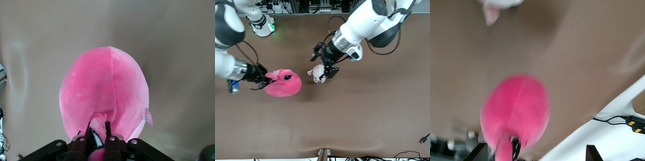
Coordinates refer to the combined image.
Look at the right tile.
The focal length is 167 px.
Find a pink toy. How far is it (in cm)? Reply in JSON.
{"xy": [517, 113], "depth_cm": 27.8}
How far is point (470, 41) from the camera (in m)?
0.561
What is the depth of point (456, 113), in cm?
88.9
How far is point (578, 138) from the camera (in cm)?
101.7
